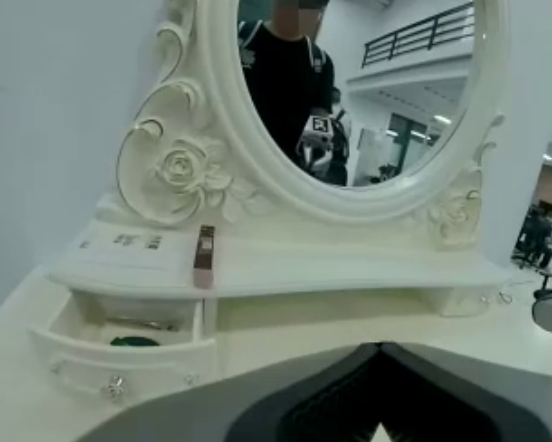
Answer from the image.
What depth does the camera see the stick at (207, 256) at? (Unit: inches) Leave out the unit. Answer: 12
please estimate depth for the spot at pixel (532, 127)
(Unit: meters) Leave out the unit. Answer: 0.47
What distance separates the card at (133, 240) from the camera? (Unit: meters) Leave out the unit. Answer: 0.35
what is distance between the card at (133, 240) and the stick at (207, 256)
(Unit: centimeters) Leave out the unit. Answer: 11
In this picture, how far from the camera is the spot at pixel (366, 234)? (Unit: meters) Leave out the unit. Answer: 0.46
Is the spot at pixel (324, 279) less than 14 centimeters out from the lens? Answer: No.
